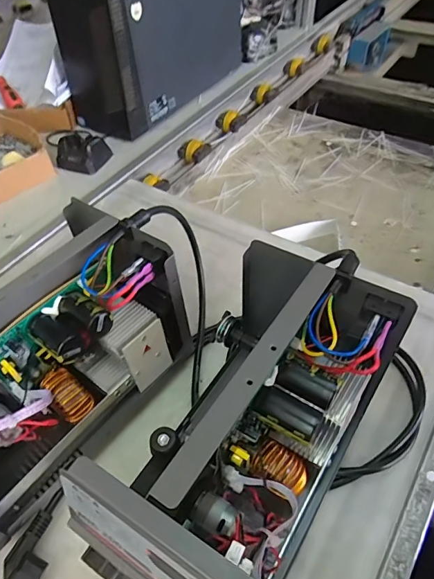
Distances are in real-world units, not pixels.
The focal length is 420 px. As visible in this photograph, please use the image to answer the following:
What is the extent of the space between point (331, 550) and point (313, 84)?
1.308m

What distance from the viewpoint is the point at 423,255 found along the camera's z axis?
74.9 centimetres

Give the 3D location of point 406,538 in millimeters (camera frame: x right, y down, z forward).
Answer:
(173, 229, 381)

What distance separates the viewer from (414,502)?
401mm

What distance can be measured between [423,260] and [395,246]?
53mm

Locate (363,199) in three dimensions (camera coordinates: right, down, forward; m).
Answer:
(0.287, -0.176, 0.863)

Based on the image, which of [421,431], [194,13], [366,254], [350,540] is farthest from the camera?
[194,13]

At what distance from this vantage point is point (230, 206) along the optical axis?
868 mm

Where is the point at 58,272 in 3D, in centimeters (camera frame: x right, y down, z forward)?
(-15.5, -1.6, 40.5)

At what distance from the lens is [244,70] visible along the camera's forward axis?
42.99 inches

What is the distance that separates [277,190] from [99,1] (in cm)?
45.4

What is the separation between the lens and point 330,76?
1325 millimetres

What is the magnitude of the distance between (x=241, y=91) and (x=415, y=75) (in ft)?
2.791

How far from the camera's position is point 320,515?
400mm

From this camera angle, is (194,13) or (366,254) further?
(194,13)

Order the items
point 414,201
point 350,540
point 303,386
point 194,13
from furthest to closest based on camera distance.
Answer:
point 194,13 > point 414,201 > point 350,540 > point 303,386

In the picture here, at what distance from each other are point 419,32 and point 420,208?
1124mm

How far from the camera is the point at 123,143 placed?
87.3cm

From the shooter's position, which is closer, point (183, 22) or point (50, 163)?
point (50, 163)

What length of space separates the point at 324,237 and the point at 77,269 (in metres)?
0.510

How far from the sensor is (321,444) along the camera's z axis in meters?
0.387

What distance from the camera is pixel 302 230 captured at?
786mm

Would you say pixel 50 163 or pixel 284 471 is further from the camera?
pixel 50 163
